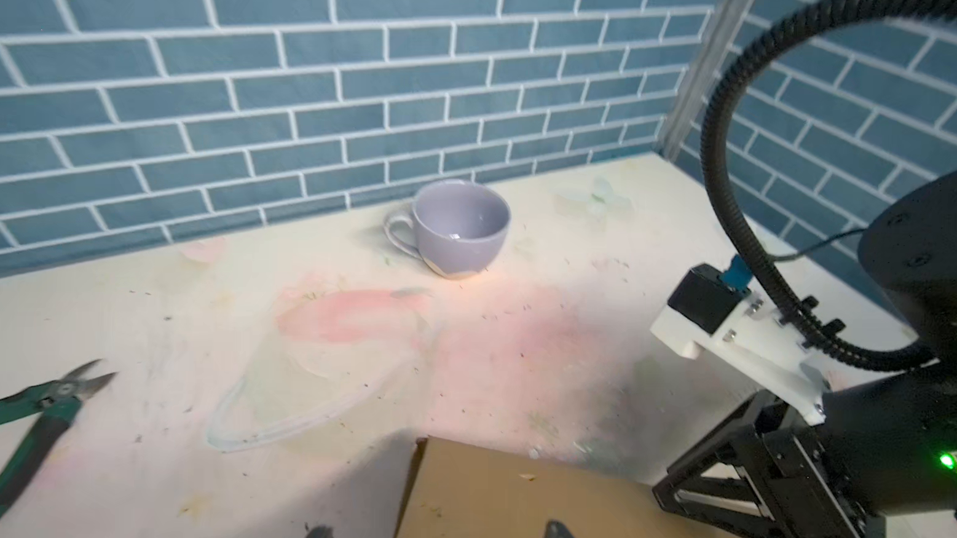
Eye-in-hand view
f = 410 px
Quick one: is the pliers leftward of the tool tip? Return a boolean. true
Tell me whether the jaws would still fall short of the pliers once pushed 53 centimeters along their axis. Return a boolean. false
